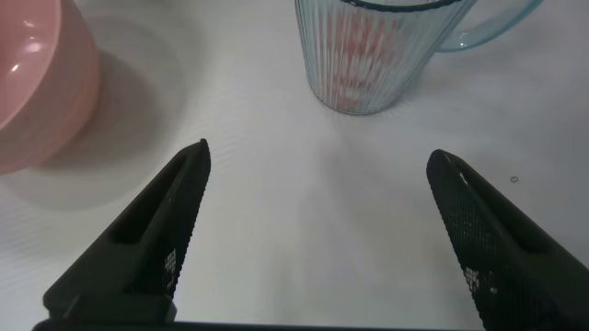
(1) How much distance separates the camera from pixel (532, 256)?
Solution: 7.5 centimeters
(2) Quick one: pixel (356, 313) nearer the lens than the solid at (362, 41)? Return a boolean.
Solution: false
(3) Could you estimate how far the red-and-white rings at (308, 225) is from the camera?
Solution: I can't see the red-and-white rings here.
